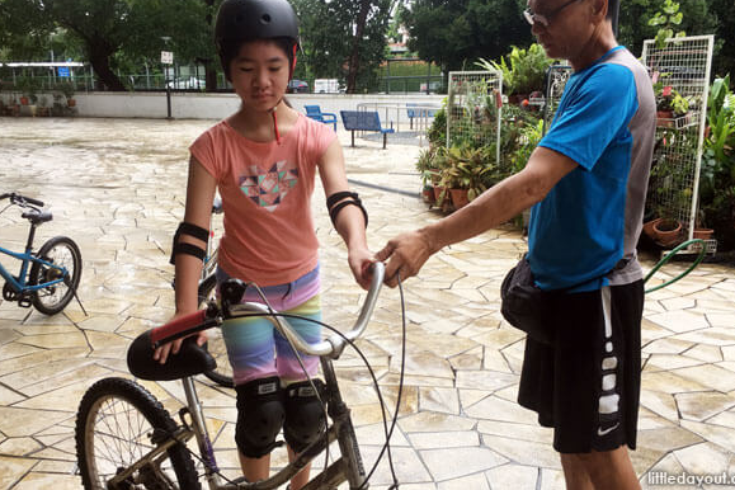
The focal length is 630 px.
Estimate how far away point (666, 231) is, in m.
6.203
